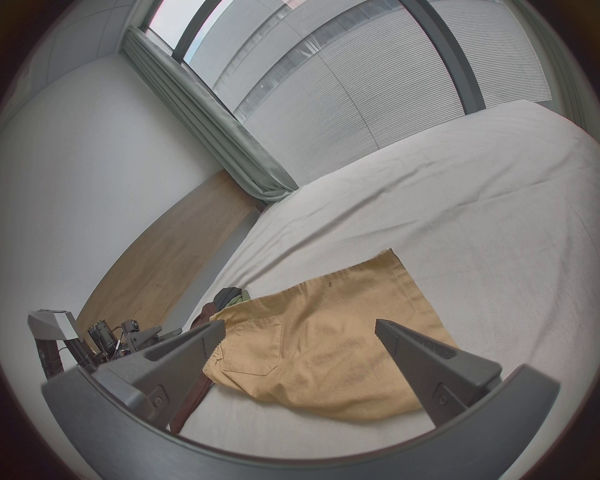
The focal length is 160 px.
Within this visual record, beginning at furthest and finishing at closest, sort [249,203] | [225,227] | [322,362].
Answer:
[249,203]
[225,227]
[322,362]

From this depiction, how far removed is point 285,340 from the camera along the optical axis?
280mm

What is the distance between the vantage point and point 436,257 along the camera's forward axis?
221 millimetres

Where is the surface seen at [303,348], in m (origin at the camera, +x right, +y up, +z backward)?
(0.007, -0.182, -0.245)

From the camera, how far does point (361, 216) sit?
43.7 centimetres

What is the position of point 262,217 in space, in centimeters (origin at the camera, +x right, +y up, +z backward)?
(-26.3, 16.4, -114.1)

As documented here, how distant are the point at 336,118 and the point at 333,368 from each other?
3.697ft

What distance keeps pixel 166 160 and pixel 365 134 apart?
131.6cm

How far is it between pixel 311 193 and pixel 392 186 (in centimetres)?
51.7

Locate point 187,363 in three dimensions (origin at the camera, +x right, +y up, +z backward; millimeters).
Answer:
(-48, -52, -50)

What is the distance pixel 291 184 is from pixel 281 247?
2.459 feet

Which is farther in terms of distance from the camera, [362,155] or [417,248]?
[362,155]

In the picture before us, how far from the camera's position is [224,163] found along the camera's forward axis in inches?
42.37

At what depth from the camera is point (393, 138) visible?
78.2cm

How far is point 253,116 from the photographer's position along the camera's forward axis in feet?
3.093

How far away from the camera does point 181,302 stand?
73.3cm

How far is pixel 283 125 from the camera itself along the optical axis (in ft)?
3.094

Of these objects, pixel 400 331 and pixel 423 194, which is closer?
pixel 400 331

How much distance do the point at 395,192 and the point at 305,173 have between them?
0.844m

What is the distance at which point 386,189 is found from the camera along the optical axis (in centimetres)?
45.4

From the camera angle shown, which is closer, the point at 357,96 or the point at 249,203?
the point at 357,96

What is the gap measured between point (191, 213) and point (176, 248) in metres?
0.246

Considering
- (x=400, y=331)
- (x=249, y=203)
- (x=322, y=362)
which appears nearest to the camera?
(x=400, y=331)
